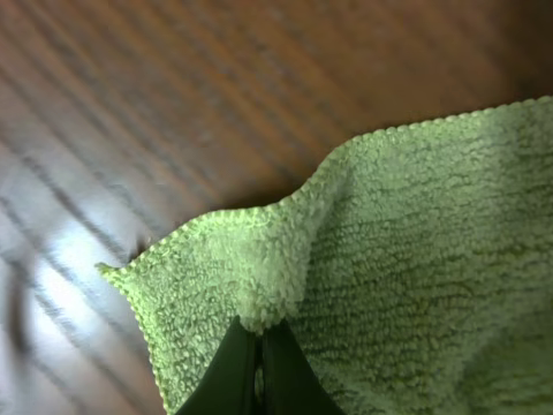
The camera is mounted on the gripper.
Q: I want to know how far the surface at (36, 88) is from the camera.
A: That's 89 mm.
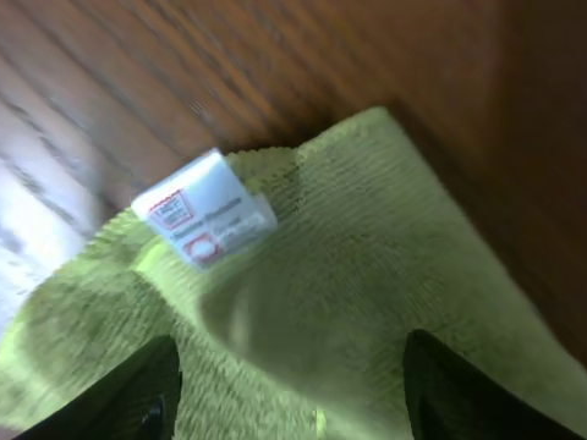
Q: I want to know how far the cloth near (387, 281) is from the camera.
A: That's 113 mm.
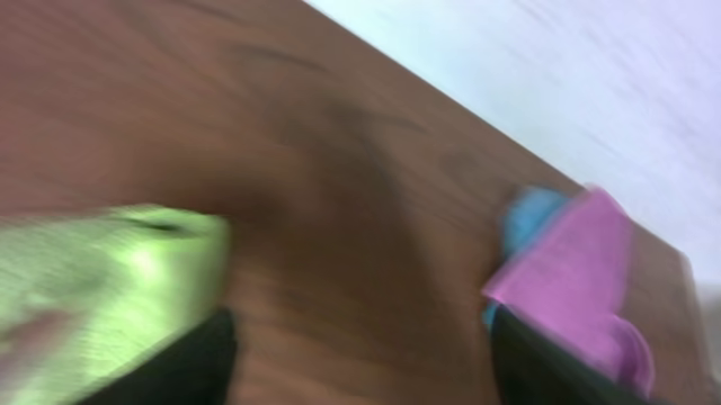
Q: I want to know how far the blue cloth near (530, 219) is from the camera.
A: That's 398 mm.
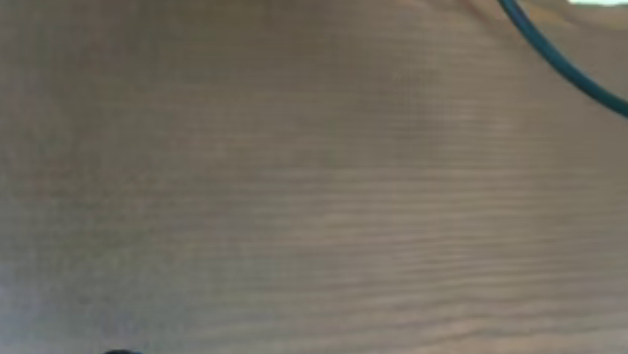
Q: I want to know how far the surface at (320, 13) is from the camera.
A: That's 311 mm.
